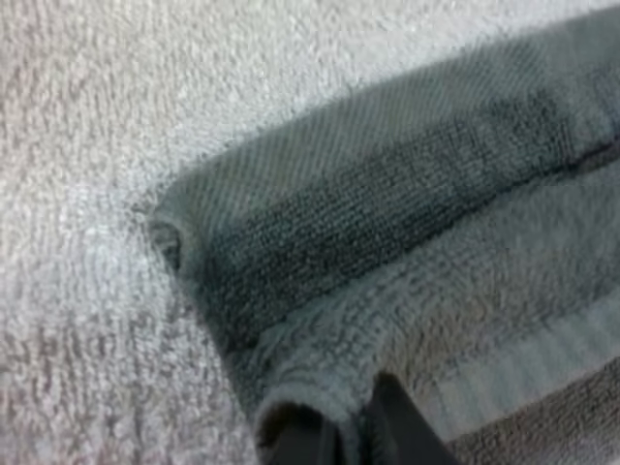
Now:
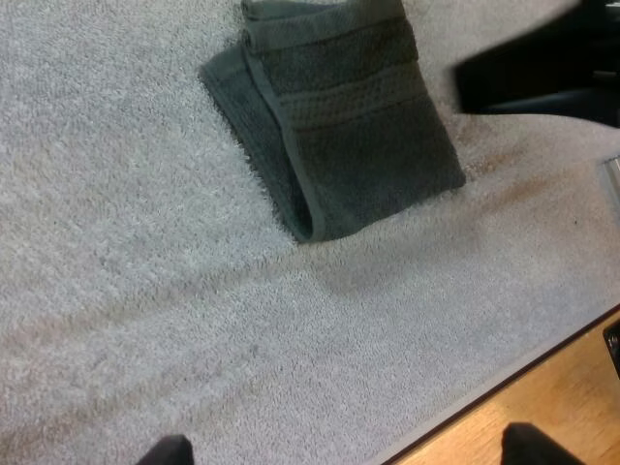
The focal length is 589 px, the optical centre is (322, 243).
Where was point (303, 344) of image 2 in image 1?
out of view
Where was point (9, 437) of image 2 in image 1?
out of view
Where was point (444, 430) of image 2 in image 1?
out of view
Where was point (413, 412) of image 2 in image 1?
out of view
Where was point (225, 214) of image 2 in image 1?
out of view
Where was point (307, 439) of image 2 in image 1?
out of view
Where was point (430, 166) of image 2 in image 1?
out of view
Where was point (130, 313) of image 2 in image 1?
out of view
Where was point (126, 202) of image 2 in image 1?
out of view
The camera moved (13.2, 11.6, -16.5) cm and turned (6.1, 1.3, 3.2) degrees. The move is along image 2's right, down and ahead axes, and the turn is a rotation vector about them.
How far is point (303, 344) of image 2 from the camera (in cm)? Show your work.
In image 1: out of view, so can't triangulate
Estimated depth ≈ 35.9 cm
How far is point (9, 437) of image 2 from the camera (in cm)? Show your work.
In image 1: out of view, so can't triangulate
Estimated depth ≈ 26.8 cm
